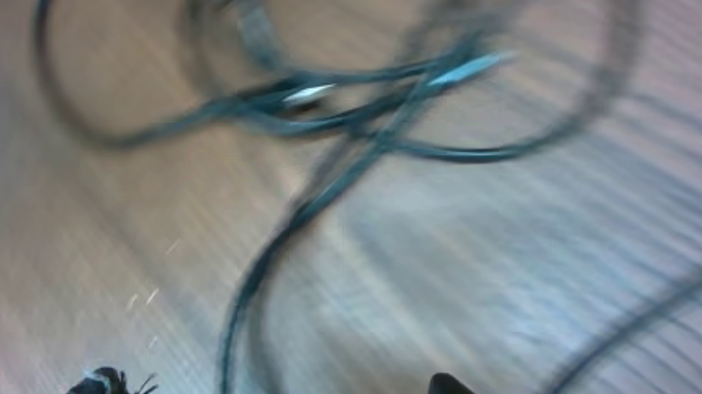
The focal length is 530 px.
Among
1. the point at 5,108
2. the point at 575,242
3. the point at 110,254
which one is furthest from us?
the point at 5,108

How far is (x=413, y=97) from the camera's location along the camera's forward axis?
0.738 ft

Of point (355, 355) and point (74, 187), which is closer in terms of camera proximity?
point (355, 355)

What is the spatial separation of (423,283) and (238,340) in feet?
0.261

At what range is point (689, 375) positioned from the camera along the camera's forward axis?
193 millimetres

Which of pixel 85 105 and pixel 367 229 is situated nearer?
pixel 367 229

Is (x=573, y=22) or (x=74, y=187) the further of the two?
(x=74, y=187)

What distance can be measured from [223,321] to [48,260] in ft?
0.311

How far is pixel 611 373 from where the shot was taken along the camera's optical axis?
0.196 metres

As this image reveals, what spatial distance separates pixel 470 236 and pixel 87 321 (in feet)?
0.563

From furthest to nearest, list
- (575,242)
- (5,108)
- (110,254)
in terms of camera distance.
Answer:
(5,108)
(110,254)
(575,242)

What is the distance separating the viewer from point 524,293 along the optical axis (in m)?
0.205

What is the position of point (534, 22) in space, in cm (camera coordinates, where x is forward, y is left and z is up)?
(22.3, -7.2, 7.0)

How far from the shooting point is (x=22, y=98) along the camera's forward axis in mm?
256

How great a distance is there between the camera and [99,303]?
23.0cm

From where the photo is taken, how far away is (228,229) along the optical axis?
22.7 centimetres

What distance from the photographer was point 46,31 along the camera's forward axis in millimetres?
261

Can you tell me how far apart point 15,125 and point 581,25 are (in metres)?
0.266

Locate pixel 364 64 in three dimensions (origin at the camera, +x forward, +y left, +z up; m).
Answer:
(0.231, -0.005, 0.057)

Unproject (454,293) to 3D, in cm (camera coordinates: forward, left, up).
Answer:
(20.9, -3.9, -3.7)

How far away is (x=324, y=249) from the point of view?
21.9 centimetres

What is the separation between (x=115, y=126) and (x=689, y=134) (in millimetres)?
238

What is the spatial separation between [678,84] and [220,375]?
0.209 meters
